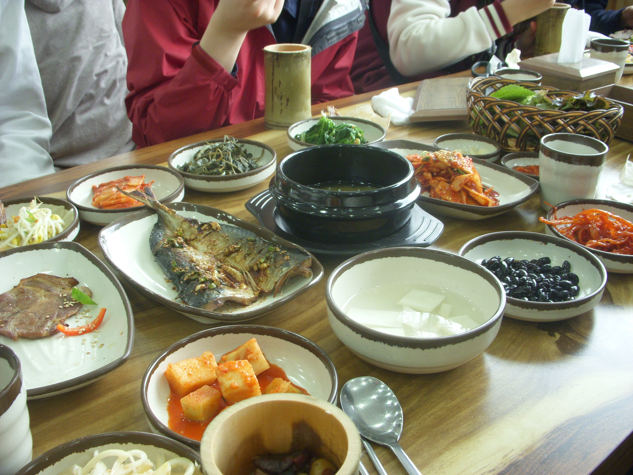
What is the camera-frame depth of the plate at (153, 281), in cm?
69.8
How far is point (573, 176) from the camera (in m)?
0.787
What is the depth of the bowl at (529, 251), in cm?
66.5
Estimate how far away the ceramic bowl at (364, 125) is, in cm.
101.9
